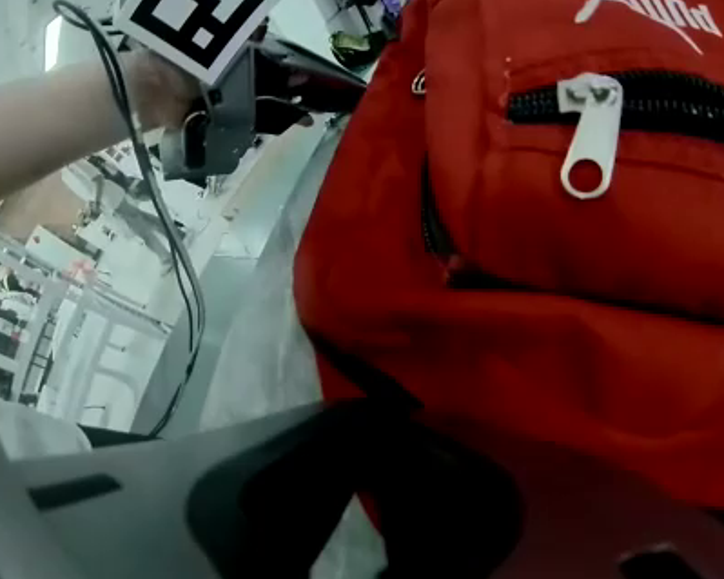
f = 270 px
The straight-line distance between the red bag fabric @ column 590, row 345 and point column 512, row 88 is 84 mm.
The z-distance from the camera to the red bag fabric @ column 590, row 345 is 61 mm.
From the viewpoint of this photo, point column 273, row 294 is 171 mm away.
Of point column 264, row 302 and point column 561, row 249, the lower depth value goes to point column 561, row 249.
